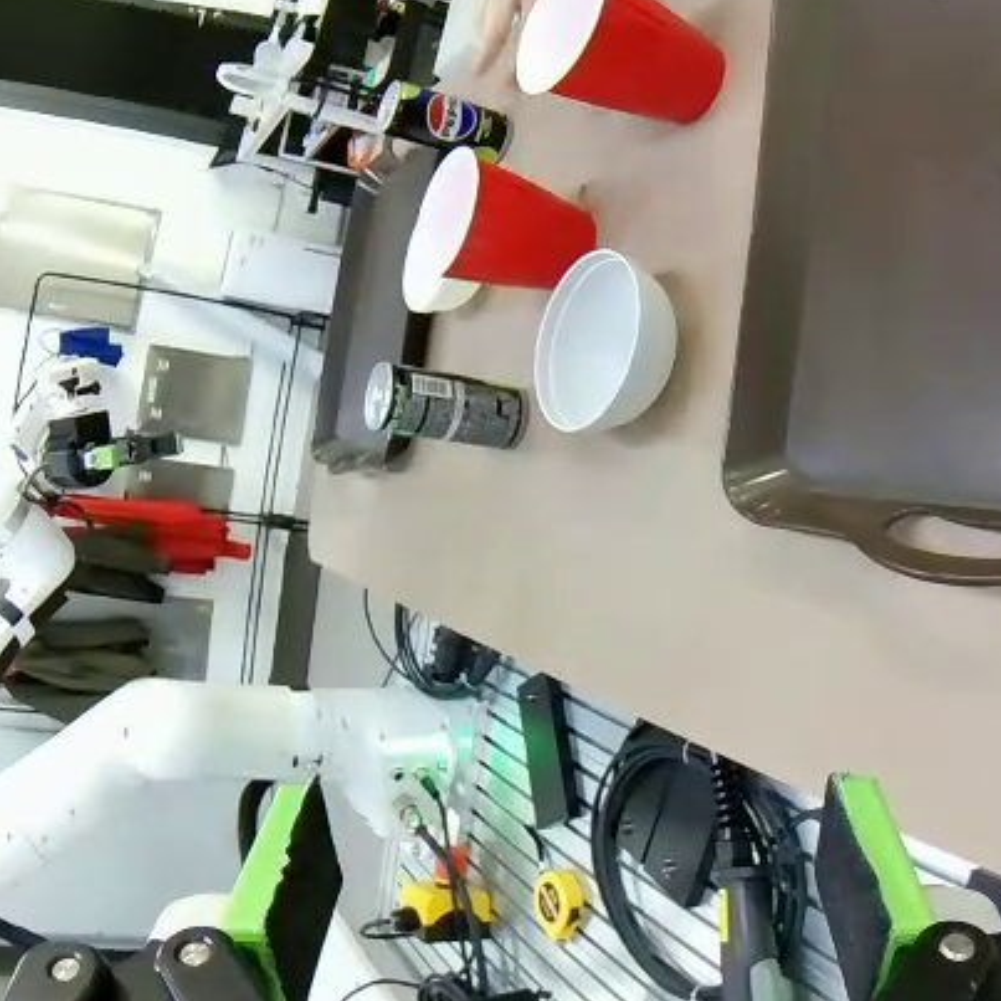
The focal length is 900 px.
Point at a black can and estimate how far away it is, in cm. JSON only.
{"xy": [411, 403], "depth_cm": 63.5}
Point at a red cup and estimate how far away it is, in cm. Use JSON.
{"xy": [609, 45], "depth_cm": 45.9}
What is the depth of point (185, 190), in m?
3.399
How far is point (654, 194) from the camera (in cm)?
56.7
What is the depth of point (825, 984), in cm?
54.9
